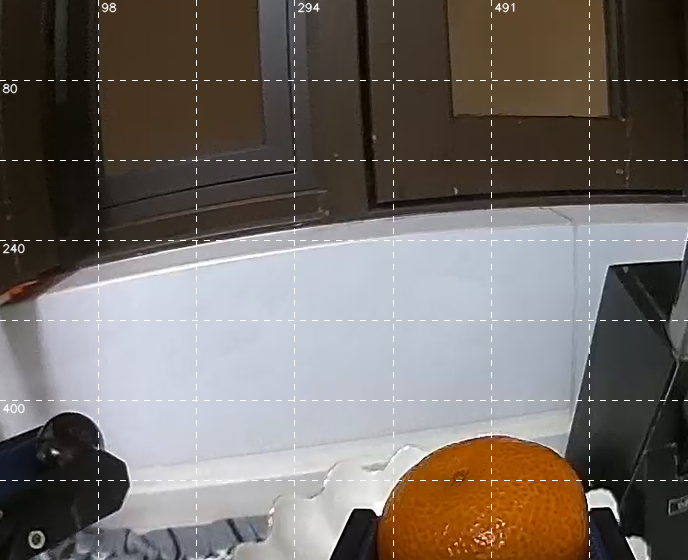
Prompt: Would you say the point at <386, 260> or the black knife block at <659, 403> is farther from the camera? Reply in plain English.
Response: As for the point at <386, 260> and the black knife block at <659, 403>, the farther away is the point at <386, 260>.

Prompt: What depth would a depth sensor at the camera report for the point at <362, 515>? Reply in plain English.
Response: The distance between the camera and the point at <362, 515> comes out to 11.3 cm.

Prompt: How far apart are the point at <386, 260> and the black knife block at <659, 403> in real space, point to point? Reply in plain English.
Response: As the crow flies, the point at <386, 260> to the black knife block at <659, 403> is 25.2 cm.

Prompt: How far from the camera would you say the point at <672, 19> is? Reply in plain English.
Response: The distance from the camera to the point at <672, 19> is 46.8 cm.

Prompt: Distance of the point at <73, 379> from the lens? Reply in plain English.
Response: The camera sees the point at <73, 379> at a depth of 48.3 cm.

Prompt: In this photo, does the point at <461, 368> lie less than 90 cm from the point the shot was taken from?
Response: Yes.

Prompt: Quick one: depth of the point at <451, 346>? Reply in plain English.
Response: The camera sees the point at <451, 346> at a depth of 48.2 cm.

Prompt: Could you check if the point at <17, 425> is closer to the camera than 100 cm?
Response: Yes.

